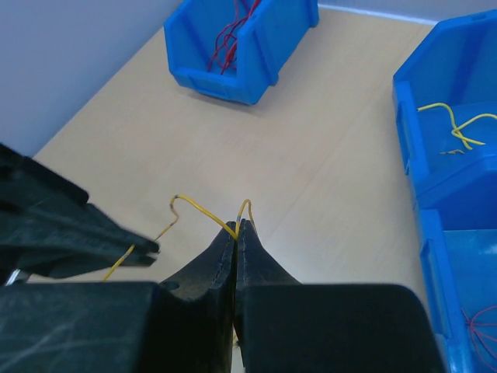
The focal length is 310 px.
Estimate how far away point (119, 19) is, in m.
0.654
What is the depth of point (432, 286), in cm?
23.9
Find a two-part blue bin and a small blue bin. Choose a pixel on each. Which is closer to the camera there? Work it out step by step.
Two-part blue bin: pixel (443, 190), depth ≈ 24.0 cm
Small blue bin: pixel (225, 81), depth ≈ 42.4 cm
Depths: 24.0 < 42.4
Closer: two-part blue bin
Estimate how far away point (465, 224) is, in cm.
27.8
